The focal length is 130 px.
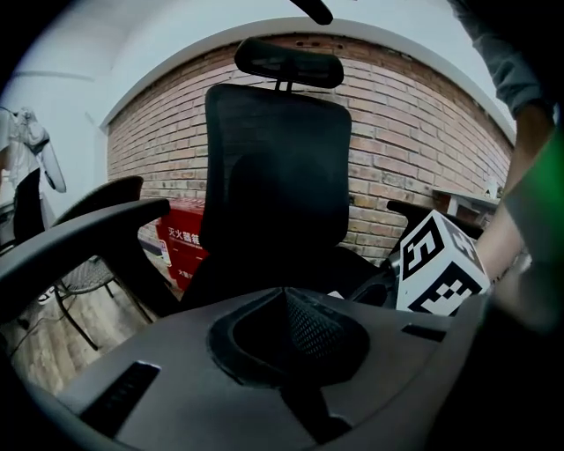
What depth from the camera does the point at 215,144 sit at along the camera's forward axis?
329 mm

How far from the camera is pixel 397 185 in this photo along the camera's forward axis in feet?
1.660

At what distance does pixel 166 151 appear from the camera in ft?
2.090

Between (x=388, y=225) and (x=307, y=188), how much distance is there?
19.24 inches

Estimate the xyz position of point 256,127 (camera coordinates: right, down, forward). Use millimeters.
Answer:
(-84, -297, 360)

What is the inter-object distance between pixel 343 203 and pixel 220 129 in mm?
466

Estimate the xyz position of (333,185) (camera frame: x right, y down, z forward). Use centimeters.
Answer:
(16.9, -12.7, 43.2)

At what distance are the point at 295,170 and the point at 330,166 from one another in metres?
0.131

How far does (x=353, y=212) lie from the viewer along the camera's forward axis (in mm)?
584

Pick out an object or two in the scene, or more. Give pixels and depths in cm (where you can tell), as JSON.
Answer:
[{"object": "brick wall", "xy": [414, 167]}, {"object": "red box", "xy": [181, 243], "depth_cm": 54.6}, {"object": "backrest", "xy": [273, 176], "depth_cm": 38.4}]

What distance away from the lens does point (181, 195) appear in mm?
705

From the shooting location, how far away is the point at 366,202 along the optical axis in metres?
0.559

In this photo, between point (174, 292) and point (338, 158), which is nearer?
point (338, 158)

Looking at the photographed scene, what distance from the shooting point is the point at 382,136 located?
0.458 meters

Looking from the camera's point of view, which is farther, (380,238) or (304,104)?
(380,238)

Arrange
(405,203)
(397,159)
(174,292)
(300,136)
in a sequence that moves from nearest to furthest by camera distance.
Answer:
(405,203) < (300,136) < (397,159) < (174,292)

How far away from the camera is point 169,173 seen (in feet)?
2.221

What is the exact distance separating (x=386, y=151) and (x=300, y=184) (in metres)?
0.461
